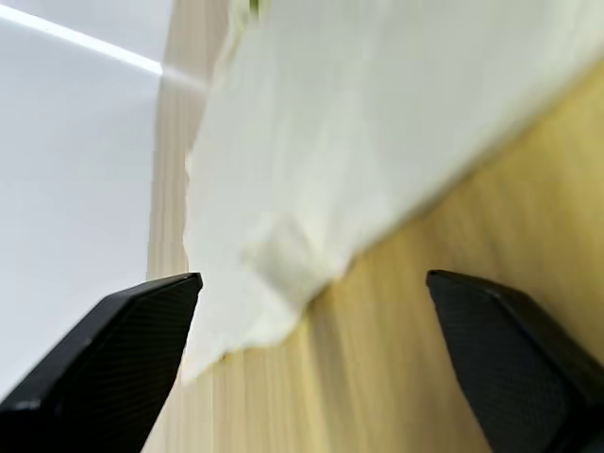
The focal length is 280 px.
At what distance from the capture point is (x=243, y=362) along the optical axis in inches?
8.61

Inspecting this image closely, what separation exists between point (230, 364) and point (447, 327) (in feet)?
0.659

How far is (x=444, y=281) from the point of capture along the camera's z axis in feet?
0.258

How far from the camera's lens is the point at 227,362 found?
24.1 cm

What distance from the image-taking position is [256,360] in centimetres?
20.2

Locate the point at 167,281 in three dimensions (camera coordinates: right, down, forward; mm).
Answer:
(-40, 11, 81)

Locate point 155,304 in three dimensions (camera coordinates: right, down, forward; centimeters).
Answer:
(-3.8, 1.5, 7.2)

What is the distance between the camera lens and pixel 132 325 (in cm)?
6.4

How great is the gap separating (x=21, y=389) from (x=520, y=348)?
0.092 meters

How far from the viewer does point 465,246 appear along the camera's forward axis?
0.096 meters

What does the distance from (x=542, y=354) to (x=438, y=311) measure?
0.091 feet

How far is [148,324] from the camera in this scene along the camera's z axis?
6.9 cm

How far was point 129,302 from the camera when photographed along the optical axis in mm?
64

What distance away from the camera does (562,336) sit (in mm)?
57

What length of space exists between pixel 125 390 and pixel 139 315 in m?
0.016

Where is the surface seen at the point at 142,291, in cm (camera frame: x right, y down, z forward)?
(-4.0, 1.2, 7.0)
